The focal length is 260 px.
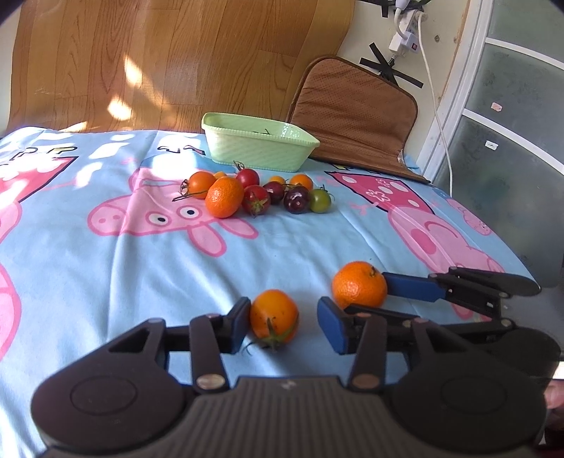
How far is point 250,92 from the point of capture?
0.50m

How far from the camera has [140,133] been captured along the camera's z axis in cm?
40.2

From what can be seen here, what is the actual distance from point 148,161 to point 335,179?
0.28 m

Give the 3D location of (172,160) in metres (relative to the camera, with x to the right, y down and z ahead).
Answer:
(-0.159, -0.113, 0.325)

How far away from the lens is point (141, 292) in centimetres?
15.2

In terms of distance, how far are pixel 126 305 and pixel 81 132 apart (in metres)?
0.46

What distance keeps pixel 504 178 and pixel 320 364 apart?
716 mm

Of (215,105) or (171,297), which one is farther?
(215,105)

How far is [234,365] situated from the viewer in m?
0.14

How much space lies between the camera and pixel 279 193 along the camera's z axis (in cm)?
27.9

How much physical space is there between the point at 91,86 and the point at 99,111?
2.47 inches

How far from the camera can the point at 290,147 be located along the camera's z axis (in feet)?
1.13

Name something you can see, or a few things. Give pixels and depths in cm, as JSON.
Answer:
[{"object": "brown cushion", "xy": [356, 113], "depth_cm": 58.4}, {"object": "orange tomato", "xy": [274, 317], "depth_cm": 13.8}, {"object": "cartoon-pig sheet", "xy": [106, 282], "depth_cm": 14.7}, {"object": "pale green basket", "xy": [259, 148], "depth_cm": 33.7}]

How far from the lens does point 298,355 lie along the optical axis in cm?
15.0

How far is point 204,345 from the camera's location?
7.7 centimetres

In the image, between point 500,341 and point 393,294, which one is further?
point 393,294

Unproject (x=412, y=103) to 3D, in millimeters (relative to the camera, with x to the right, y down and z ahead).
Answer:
(356, -401, 616)
